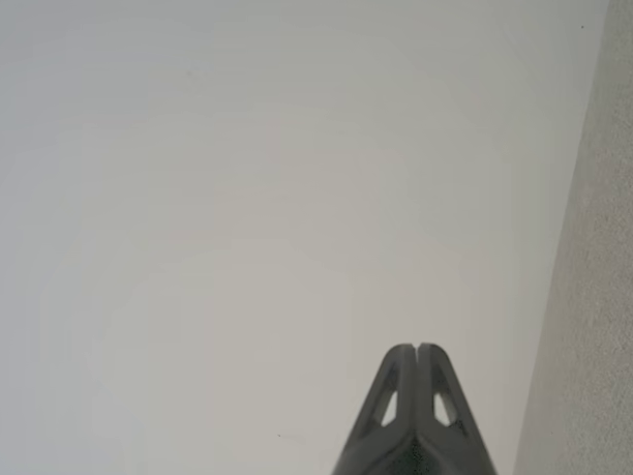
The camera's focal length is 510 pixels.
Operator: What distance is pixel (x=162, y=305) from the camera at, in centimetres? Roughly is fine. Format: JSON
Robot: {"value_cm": 75}
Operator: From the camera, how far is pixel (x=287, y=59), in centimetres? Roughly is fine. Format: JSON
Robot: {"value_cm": 58}
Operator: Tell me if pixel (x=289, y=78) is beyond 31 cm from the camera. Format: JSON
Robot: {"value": true}
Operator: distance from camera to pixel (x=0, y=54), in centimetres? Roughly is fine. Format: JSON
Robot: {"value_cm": 63}
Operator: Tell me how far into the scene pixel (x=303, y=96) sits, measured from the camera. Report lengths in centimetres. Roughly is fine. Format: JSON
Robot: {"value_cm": 59}
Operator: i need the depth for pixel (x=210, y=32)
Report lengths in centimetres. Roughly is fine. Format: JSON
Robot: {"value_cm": 58}
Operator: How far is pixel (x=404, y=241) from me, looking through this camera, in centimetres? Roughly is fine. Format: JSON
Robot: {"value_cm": 65}
